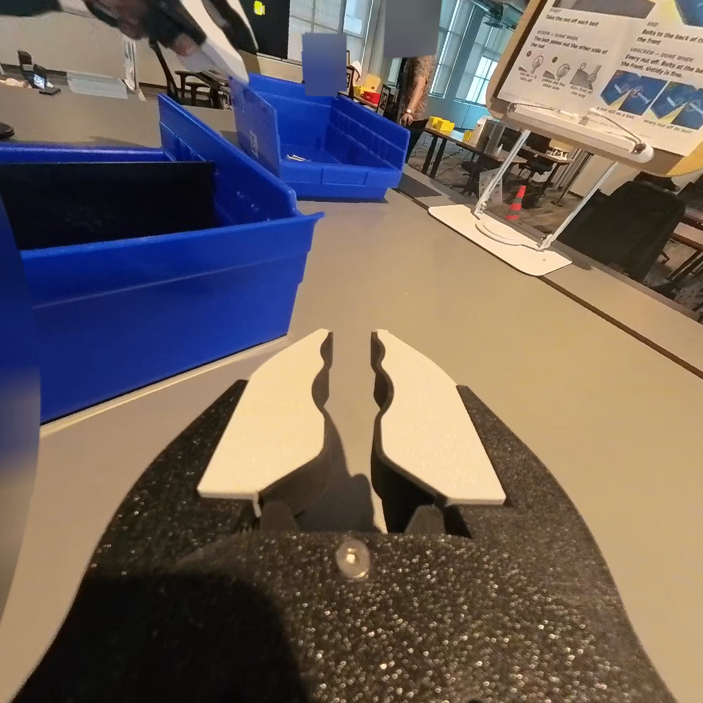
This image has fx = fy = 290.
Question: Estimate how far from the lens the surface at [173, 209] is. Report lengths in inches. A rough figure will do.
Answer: Approximately 10 inches.

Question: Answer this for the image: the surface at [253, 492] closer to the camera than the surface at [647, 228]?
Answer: Yes.

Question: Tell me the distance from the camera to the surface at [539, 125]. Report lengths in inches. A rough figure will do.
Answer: Approximately 18 inches.

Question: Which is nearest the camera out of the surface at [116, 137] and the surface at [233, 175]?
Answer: The surface at [233, 175].

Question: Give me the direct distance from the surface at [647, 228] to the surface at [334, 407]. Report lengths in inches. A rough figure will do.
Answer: Approximately 127 inches.

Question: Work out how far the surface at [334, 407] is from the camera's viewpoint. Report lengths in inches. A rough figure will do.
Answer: Approximately 8 inches.

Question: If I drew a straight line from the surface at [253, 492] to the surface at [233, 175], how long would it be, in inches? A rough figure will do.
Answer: Approximately 10 inches.

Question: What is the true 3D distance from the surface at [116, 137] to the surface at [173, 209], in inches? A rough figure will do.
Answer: Approximately 14 inches.

